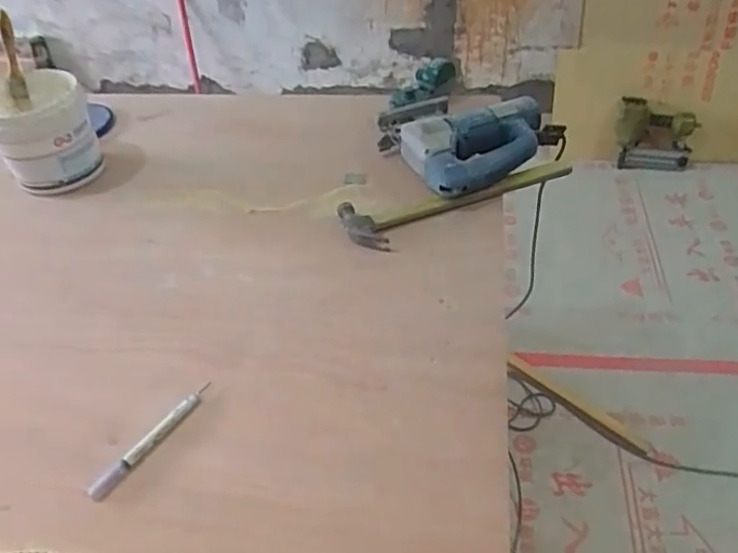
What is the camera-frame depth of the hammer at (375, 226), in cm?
94.8
